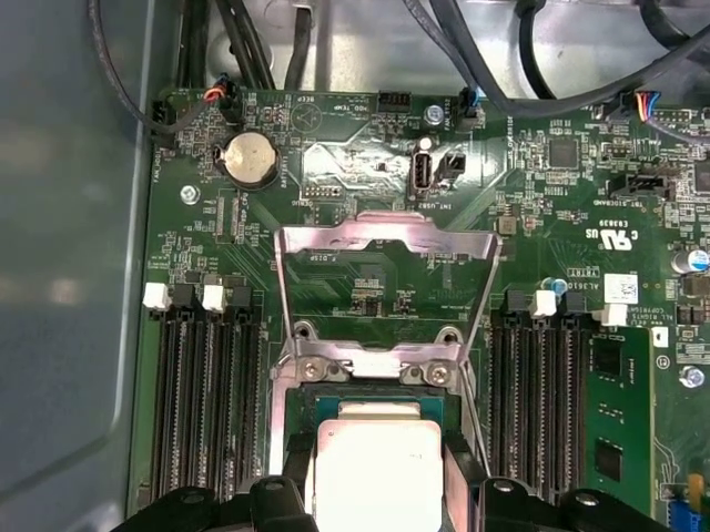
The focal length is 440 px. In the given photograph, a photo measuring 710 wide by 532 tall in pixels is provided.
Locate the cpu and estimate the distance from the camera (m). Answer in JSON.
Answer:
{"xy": [376, 466], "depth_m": 0.144}

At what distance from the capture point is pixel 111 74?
0.458 ft

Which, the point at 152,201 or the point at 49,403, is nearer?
the point at 49,403

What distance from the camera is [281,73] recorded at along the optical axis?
19.3 cm

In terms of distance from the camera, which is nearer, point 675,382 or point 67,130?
point 67,130

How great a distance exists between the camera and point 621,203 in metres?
0.171

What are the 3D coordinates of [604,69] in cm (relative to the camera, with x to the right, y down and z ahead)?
(11.0, -8.8, 19.0)

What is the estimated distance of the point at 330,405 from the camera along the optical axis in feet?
0.503

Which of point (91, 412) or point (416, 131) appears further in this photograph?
point (416, 131)

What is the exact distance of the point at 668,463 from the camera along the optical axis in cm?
16.3

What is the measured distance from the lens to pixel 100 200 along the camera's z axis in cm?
14.3

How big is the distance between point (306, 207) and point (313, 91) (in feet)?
0.156

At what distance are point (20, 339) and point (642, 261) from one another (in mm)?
207

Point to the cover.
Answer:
[383,235]

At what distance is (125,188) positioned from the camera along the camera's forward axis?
0.159 meters

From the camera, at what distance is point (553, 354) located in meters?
0.161

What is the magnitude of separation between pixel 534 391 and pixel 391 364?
0.177 feet

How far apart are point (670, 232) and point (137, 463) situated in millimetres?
222

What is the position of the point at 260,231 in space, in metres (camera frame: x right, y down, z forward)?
(-0.036, -0.015, 0.170)
